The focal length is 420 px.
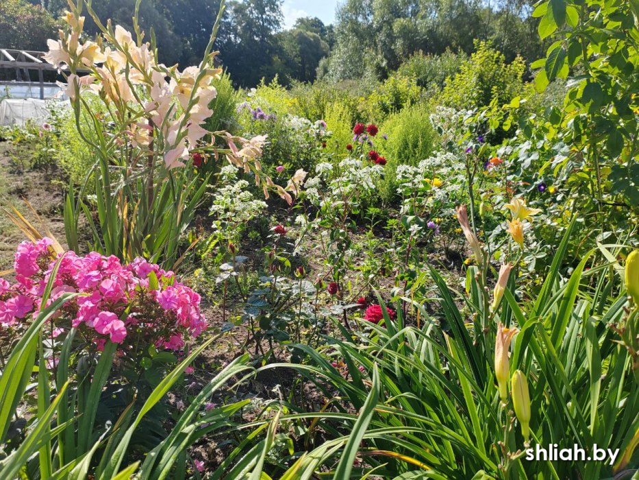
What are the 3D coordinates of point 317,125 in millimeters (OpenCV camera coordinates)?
(-22, -1254, 4547)

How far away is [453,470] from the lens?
1052mm

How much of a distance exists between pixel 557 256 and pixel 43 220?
11.8 feet

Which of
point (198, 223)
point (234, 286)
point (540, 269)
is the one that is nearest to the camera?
point (540, 269)

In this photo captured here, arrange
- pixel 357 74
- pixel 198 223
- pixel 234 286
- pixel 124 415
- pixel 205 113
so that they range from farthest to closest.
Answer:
pixel 357 74
pixel 198 223
pixel 234 286
pixel 205 113
pixel 124 415

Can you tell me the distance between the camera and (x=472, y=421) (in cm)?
102

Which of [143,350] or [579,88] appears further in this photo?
[579,88]

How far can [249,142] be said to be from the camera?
157 cm

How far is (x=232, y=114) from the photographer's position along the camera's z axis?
4.76 meters

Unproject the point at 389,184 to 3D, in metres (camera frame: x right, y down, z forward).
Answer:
(0.75, -0.60, 4.45)

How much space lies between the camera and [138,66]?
128 cm

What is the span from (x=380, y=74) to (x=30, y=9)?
19.2m

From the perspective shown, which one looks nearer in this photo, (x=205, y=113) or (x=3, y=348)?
(x=205, y=113)

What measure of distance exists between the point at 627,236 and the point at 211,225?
2907 mm

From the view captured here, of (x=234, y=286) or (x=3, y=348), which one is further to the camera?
(x=234, y=286)

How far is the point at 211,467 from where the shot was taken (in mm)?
1402

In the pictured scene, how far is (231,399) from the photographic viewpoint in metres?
1.63

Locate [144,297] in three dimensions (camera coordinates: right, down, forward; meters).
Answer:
(-0.48, 0.16, 1.15)

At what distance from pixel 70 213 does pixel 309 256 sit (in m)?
1.75

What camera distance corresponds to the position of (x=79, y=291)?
1126mm

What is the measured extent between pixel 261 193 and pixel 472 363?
128 inches

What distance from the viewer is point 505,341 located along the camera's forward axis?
0.72 m

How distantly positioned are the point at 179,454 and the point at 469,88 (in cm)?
817
